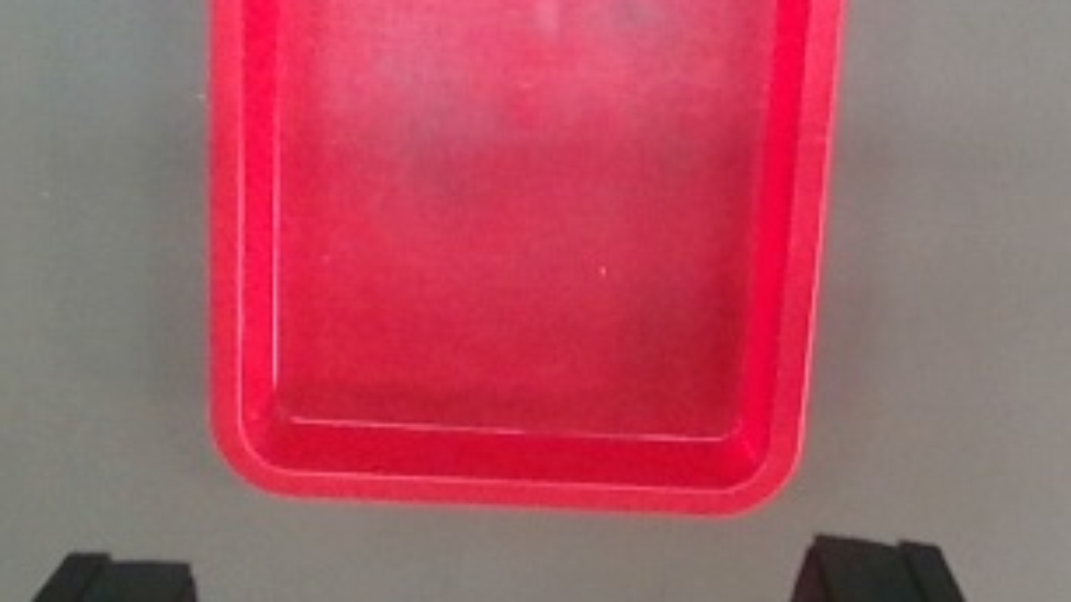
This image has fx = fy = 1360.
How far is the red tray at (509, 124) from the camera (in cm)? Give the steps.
Actual size ~ 26.6 cm
Edge pixels: (210, 110), (833, 141)
Size in pixels = sqrt((833 - 210)**2 + (141 - 110)**2) = 624 px
Depth = focal length * actual size / size in pixels = 1360 * 26.6 / 624 = 58.0 cm
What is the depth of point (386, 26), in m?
0.594
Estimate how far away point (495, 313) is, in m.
0.620
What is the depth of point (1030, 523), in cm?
64.8
